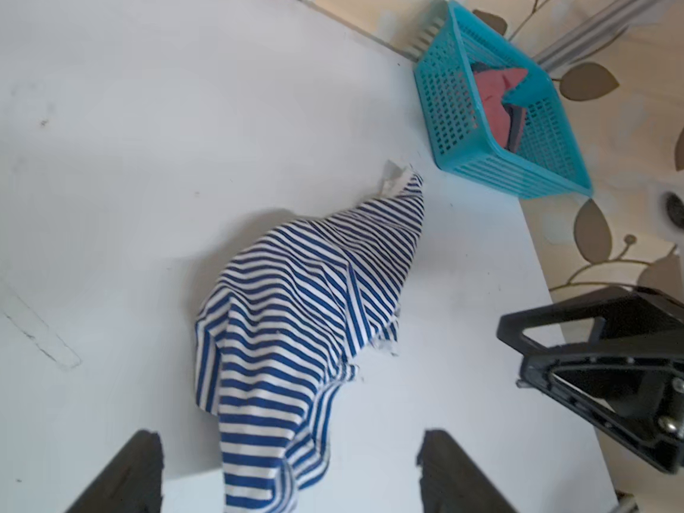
Input: how far is the spot at pixel (298, 315) in front of gripper along the direction its pointing
Output: 17.1cm
Input: What's the left-right separation from the fingertips to the spot at pixel (298, 315)?
Output: Right 0.7cm
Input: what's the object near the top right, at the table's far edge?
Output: a turquoise plastic basket
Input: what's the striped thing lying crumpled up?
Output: a piece of fabric
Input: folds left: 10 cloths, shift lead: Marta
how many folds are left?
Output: 10 cloths
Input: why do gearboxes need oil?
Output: Oil reduces friction and wear between the gear teeth and helps carry heat away.
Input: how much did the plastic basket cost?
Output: can't tell from the photo
